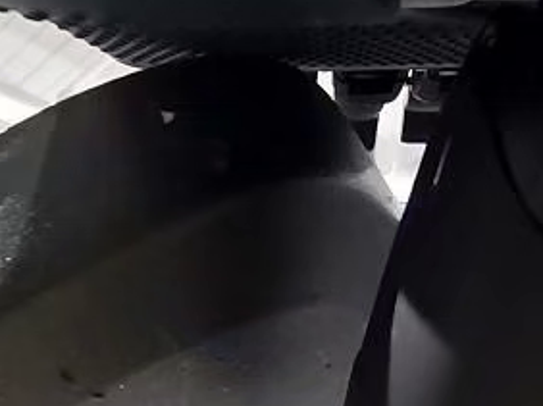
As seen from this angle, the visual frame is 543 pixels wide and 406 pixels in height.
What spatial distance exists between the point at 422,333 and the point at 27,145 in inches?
3.13

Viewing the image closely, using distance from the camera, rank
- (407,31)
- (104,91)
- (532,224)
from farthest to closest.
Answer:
1. (104,91)
2. (407,31)
3. (532,224)

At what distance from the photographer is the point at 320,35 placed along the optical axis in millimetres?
78

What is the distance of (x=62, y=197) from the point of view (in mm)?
101

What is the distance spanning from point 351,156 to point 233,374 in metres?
0.044

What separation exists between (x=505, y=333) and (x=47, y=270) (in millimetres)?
71

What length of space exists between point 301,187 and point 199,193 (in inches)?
0.65

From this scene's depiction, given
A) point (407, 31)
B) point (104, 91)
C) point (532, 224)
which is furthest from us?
point (104, 91)

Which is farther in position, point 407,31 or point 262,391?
point 262,391

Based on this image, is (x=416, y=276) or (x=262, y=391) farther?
(x=262, y=391)

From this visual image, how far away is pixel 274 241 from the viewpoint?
3.78 inches

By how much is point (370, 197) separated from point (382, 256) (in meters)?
0.011

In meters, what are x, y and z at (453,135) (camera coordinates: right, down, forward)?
(0.020, -0.007, 0.061)

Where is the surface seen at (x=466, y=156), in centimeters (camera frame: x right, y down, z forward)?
(2.0, -0.5, 5.8)

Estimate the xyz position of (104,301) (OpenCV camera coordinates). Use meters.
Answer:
(-0.026, 0.016, 0.097)

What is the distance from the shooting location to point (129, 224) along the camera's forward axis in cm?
9.4

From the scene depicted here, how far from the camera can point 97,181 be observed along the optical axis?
0.324 feet

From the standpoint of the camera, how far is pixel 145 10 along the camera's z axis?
0.210 ft

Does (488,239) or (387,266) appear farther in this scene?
(387,266)

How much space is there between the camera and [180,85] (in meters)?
0.095

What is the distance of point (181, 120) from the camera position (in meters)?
0.094

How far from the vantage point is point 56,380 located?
0.101 m

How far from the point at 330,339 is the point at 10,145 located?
69 millimetres
